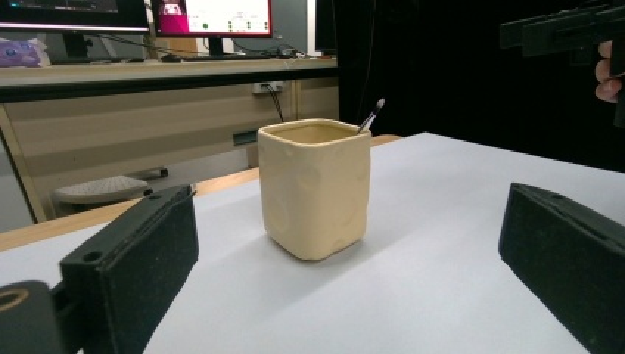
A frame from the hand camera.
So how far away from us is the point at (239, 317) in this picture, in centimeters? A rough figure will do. Around 23 centimeters.
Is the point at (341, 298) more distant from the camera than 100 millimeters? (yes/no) Yes.
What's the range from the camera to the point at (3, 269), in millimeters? That's 276 millimeters.
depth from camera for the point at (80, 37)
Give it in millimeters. The camera is 1434 millimeters from the point at (80, 37).
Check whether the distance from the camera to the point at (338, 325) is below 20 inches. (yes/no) Yes.
